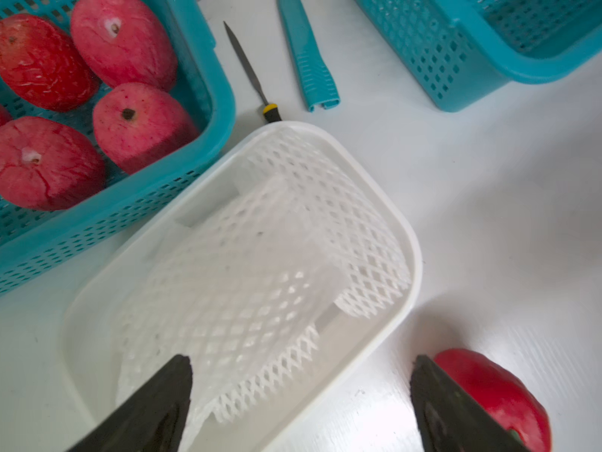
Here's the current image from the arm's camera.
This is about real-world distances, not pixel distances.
The distance separating the point at (120, 15) and the point at (280, 118) is roughly 5.7 in.
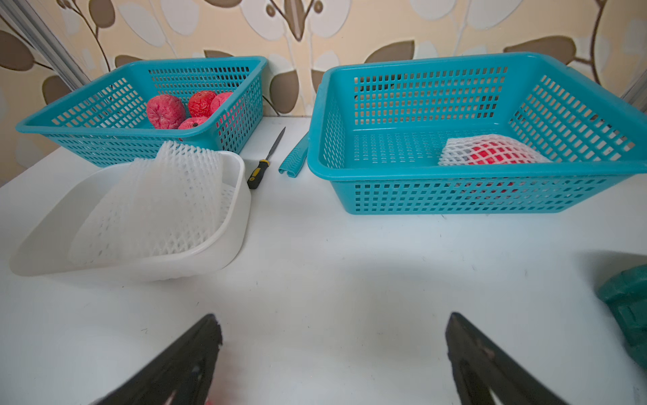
The distance separating the white tub @ (241, 196) and the teal strip @ (296, 158) is roughly 5.3 in.
